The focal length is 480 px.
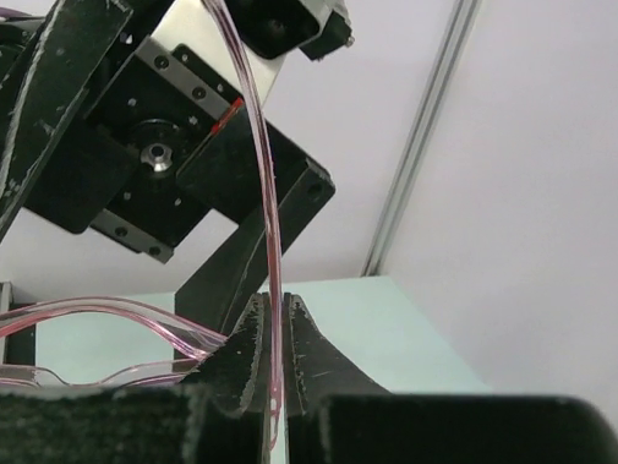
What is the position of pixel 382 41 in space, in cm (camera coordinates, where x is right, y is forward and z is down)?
(12.2, 81.8, -31.9)

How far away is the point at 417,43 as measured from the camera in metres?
0.845

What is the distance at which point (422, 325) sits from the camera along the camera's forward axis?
36.63 inches

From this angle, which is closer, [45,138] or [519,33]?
[45,138]

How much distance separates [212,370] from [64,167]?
6.04 inches

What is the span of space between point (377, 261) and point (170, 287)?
449 mm

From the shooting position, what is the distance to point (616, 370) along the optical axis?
2.091 ft

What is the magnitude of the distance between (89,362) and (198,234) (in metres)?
0.293

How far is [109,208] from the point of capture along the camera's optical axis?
22.3 cm

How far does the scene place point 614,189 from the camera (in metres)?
0.637

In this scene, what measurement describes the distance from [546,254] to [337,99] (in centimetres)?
41.6

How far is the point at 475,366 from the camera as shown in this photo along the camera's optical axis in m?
0.842

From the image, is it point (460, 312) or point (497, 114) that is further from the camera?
point (460, 312)

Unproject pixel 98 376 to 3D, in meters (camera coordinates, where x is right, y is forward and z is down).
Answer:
(-0.298, 0.652, 0.204)

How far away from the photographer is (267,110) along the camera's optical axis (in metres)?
0.800

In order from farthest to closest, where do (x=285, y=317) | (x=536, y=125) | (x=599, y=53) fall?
(x=536, y=125), (x=599, y=53), (x=285, y=317)

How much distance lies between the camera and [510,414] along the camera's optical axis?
0.034m

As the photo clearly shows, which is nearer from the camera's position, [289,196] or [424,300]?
[289,196]

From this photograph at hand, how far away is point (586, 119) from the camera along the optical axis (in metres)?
0.665

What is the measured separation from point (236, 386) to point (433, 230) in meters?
0.881

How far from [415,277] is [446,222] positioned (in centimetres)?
13.8

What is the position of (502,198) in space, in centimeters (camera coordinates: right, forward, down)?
(31.0, 78.7, -5.3)

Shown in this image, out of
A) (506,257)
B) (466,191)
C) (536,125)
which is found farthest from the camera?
(466,191)
